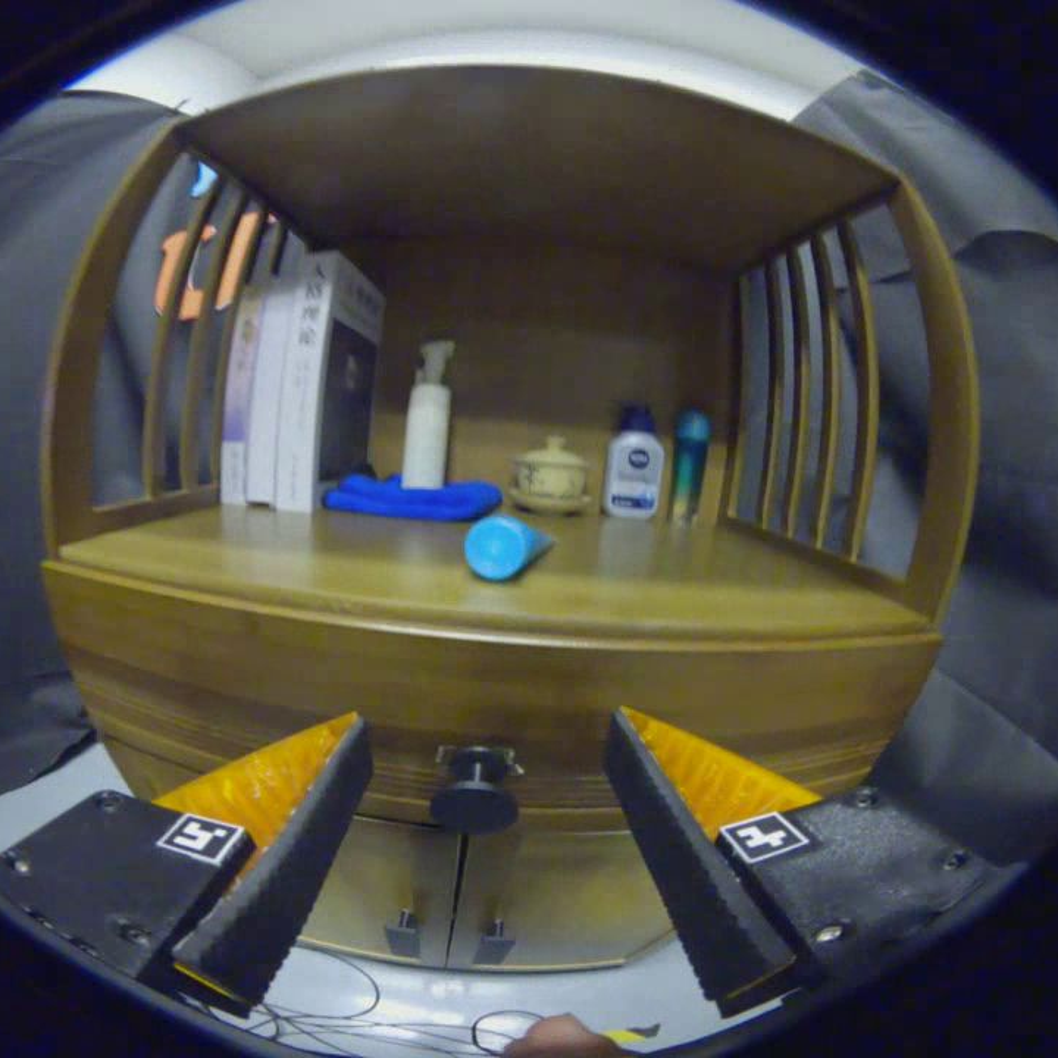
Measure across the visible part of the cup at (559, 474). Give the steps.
True size: about 7.1 cm
Edges: (515, 471), (588, 477)
Size in pixels = sqrt((588 - 515)^2 + (477 - 471)^2) = 73 px
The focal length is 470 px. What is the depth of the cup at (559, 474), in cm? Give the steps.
Distance = focal length * true size / size in pixels = 470 * 7.1 / 73 = 45.7 cm
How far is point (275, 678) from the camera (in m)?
0.18
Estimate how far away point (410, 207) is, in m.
0.37
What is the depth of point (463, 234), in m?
0.43
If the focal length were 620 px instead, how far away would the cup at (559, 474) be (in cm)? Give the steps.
Distance = focal length * true size / size in pixels = 620 * 7.1 / 73 = 60.3 cm
